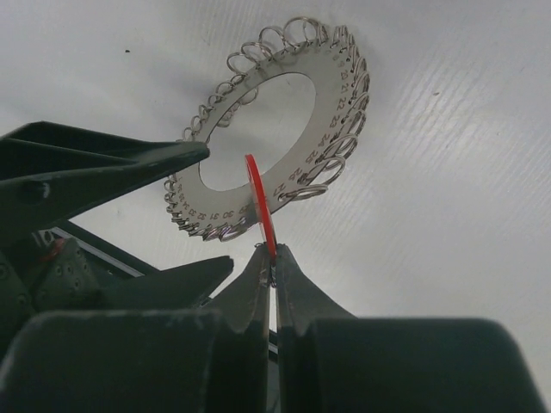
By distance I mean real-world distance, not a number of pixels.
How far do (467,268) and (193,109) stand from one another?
24.9 centimetres

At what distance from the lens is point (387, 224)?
262 millimetres

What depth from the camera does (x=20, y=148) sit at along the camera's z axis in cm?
12.8

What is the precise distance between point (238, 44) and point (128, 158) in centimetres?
14.4

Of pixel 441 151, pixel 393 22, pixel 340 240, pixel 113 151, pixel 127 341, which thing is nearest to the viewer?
pixel 127 341

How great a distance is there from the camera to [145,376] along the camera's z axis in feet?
0.10

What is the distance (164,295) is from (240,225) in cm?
6.0

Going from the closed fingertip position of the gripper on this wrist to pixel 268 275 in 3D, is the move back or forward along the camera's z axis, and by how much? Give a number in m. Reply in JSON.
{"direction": "back", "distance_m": 0.044}

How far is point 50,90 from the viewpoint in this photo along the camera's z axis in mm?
296

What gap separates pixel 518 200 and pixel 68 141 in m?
0.27

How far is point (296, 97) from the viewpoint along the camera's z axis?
0.791ft

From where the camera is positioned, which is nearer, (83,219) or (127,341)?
(127,341)

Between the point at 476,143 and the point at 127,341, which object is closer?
the point at 127,341

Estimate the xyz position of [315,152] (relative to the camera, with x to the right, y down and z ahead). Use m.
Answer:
(0.018, -0.027, 0.153)

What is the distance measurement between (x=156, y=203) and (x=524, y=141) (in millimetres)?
294

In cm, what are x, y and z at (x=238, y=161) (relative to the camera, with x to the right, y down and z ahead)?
(-3.1, -4.1, 27.4)

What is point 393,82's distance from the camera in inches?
8.70

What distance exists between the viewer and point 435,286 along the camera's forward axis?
27.2cm

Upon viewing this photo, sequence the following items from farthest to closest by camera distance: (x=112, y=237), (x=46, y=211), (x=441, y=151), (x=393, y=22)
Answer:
(x=112, y=237) > (x=441, y=151) > (x=393, y=22) > (x=46, y=211)

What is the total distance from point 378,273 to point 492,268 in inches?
3.31

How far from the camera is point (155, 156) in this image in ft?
0.47

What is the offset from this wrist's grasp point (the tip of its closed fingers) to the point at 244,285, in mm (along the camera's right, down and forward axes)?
(-8, 4, -54)

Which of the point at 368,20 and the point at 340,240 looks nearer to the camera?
the point at 368,20

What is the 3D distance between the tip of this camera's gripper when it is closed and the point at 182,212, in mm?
65

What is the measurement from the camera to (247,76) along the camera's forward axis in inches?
9.53

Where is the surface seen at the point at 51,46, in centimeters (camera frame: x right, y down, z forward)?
(-18.9, -13.8, 27.8)

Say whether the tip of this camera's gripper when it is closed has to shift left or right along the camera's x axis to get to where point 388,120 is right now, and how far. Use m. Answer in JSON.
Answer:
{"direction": "right", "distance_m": 0.079}
